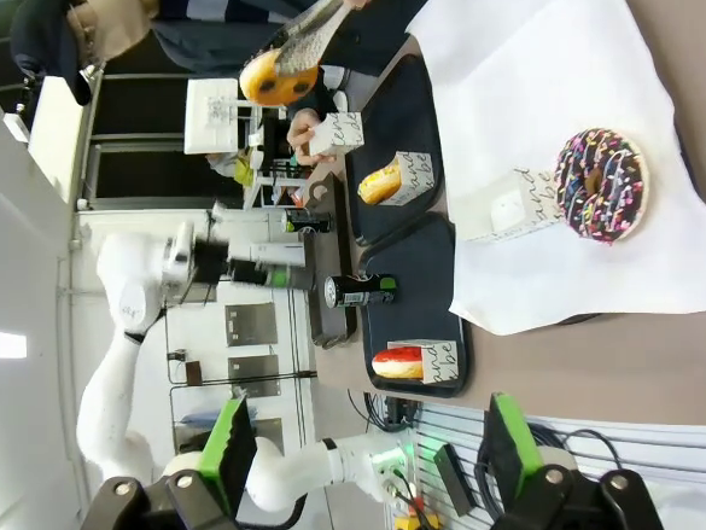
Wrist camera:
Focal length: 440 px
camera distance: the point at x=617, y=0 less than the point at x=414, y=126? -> Yes
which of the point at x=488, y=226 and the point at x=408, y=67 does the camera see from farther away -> The point at x=408, y=67
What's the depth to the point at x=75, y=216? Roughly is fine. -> 341 centimeters
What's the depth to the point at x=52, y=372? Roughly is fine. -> 283 centimeters
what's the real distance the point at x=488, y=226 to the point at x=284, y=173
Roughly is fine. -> 237 centimeters
